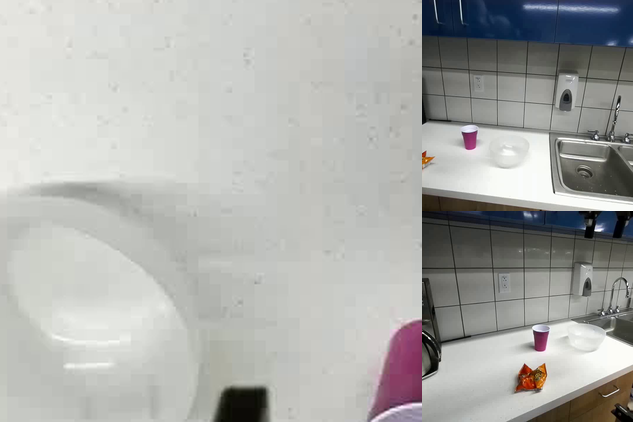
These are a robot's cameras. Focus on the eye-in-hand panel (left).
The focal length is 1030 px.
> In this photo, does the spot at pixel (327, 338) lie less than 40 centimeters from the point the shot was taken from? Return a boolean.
false
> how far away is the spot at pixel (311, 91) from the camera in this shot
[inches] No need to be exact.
Around 25 inches.
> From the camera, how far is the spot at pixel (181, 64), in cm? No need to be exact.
The camera is 65 centimeters from the spot at pixel (181, 64).
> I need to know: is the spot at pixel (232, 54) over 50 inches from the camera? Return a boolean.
false
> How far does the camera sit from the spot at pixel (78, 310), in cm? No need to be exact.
I'd say 75 centimeters.
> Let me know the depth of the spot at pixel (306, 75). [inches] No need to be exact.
I'd estimate 25 inches.
